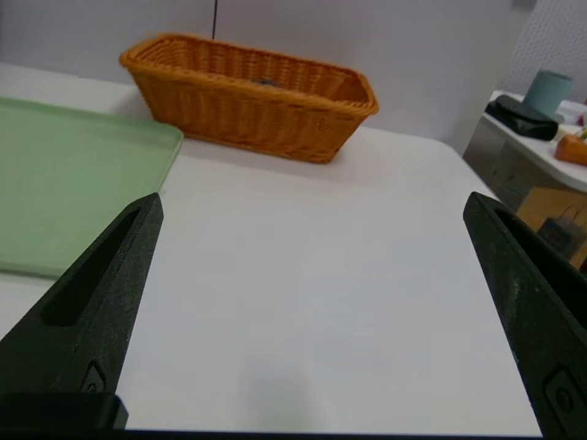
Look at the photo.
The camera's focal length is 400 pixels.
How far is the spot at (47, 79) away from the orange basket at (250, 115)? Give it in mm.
325 millimetres
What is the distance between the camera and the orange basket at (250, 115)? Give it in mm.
437 millimetres
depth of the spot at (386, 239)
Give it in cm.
37.6 centimetres
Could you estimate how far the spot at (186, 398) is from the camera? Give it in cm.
20.9 centimetres
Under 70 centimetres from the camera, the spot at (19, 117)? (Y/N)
Y
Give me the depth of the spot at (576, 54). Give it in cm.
129.3 centimetres
